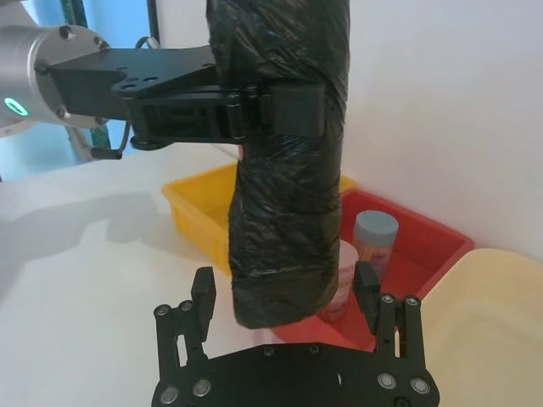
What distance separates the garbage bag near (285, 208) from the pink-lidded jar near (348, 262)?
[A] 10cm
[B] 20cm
B
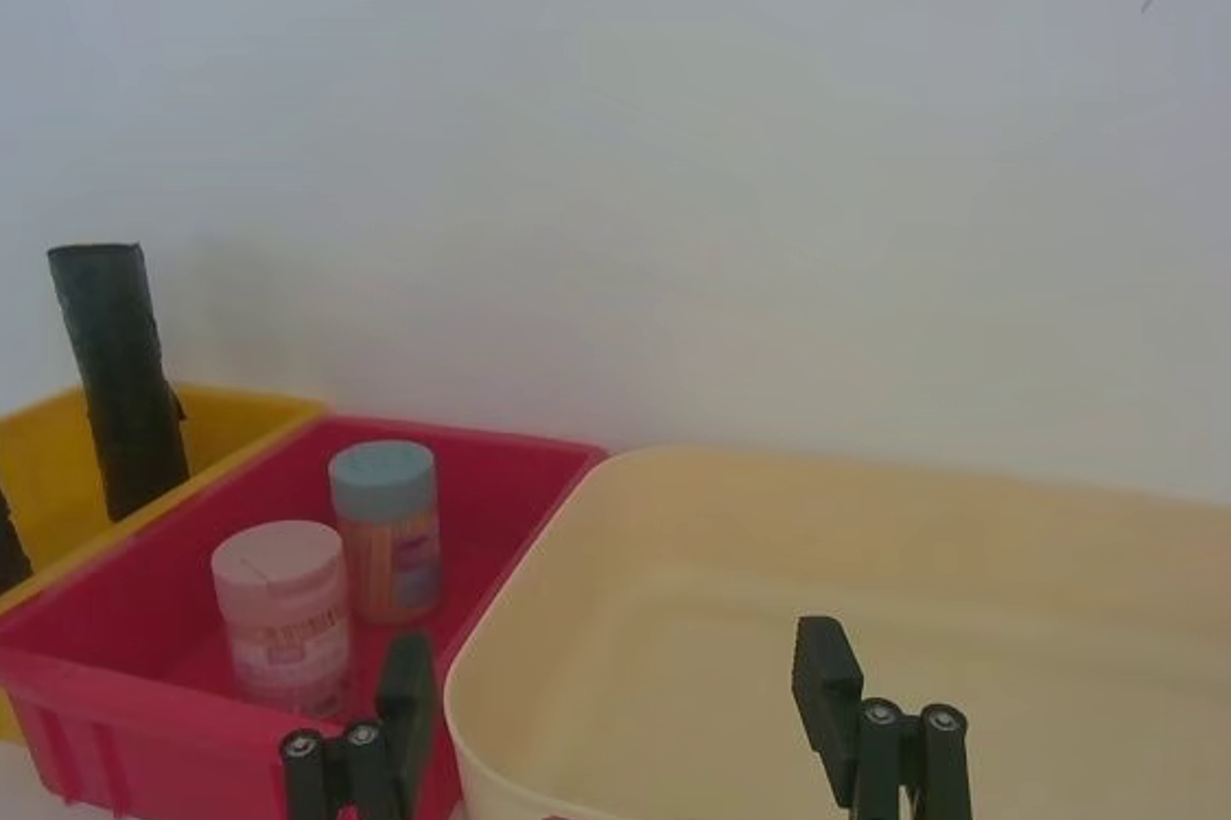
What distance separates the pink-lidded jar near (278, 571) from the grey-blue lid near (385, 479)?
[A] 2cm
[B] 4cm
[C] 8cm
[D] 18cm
C
